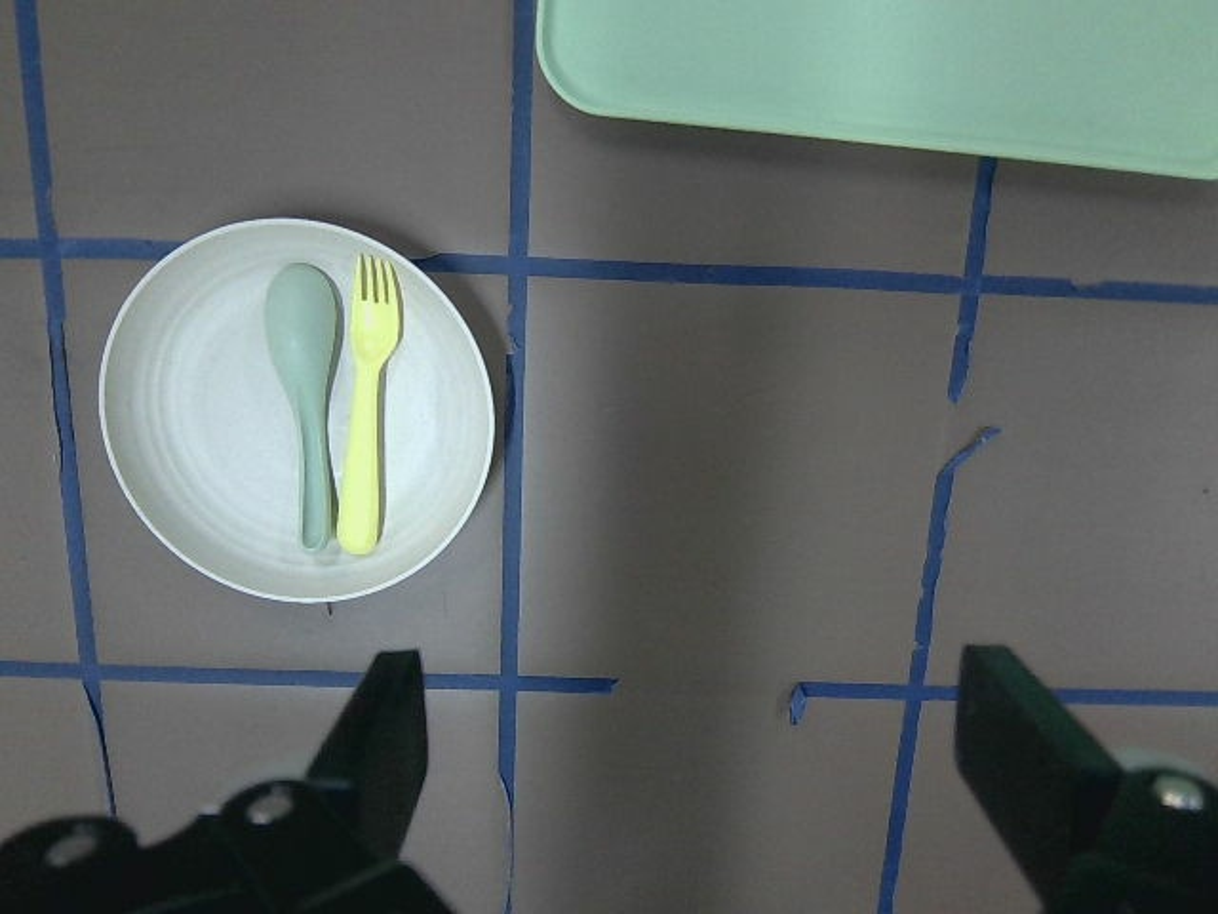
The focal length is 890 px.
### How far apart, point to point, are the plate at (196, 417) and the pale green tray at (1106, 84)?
49.4 cm

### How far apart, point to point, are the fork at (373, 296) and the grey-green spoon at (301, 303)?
3.6 cm

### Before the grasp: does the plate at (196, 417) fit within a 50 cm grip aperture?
Yes

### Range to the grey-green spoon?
44.4 cm

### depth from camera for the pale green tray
44.1 cm

